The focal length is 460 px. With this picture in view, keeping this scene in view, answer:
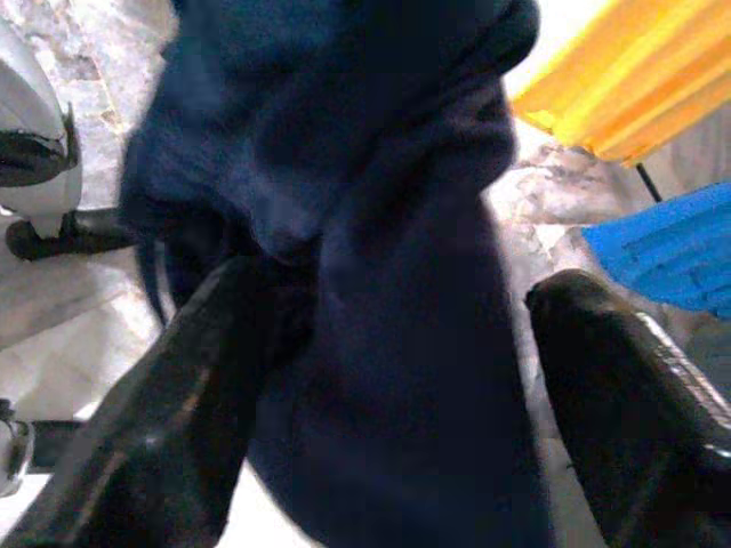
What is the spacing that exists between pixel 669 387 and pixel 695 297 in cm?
111.8

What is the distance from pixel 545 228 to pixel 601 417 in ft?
3.476

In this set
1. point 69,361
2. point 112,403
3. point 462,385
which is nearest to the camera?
point 112,403

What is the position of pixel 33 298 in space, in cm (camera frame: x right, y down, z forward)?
(-45.9, 4.3, 63.6)

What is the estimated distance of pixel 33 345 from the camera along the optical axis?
2.033 feet

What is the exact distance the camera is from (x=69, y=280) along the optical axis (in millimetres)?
659

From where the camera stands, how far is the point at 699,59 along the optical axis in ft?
2.584

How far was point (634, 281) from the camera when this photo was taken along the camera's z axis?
953 millimetres

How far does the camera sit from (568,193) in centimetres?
111.8

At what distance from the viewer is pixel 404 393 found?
8.5cm

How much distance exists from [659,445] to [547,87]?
38.46 inches

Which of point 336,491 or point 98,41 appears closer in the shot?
point 336,491

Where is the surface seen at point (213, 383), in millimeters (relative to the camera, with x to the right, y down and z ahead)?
(-21, 16, 63)

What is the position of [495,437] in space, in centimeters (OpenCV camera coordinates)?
(2.3, 3.0, 8.2)

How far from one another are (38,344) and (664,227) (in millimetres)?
980

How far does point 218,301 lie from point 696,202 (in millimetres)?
853

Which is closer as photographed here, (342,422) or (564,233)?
(342,422)

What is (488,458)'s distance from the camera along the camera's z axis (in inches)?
3.20

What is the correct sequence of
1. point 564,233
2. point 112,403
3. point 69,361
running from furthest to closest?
point 564,233, point 69,361, point 112,403

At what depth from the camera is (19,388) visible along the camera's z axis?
59.9cm

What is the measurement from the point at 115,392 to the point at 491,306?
0.203 ft

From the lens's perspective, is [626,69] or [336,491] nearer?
[336,491]

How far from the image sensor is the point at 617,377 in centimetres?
6.9
